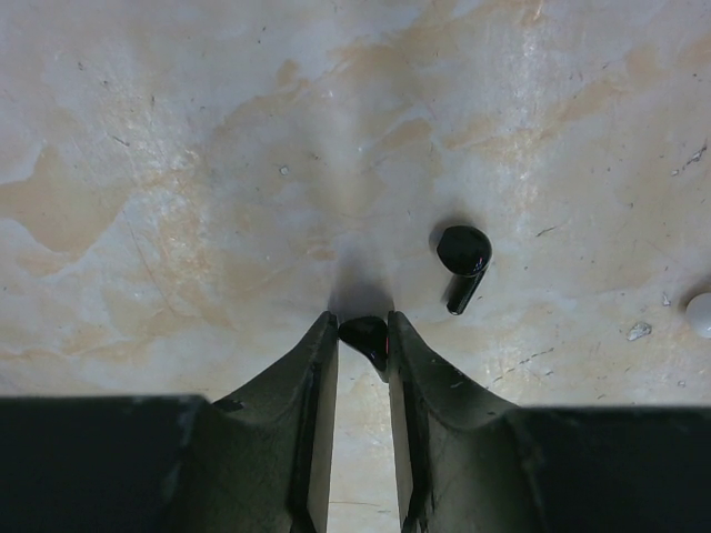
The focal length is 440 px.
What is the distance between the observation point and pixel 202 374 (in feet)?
0.531

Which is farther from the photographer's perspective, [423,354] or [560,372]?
[560,372]

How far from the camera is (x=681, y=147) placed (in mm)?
126

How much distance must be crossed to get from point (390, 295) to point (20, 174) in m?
0.116

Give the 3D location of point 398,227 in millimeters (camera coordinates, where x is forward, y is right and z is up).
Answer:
(135, 12, 12)

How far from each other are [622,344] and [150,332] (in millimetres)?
174

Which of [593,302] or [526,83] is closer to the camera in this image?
[526,83]

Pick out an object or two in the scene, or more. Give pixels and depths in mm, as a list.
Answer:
- small black earbud [367, 339]: 145 mm

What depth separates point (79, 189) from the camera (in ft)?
0.409

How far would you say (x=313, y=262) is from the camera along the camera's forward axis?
0.140 m

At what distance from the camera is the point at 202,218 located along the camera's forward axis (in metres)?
0.131

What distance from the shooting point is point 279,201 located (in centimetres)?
12.9

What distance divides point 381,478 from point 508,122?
16.1 cm

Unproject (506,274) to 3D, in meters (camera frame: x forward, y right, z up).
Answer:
(0.146, 0.049, -0.003)

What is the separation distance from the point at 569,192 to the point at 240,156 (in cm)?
9.9

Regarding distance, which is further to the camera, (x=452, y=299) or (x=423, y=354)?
(x=452, y=299)

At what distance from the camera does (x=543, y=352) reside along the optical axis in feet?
0.538

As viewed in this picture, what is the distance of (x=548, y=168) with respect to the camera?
12.8 centimetres
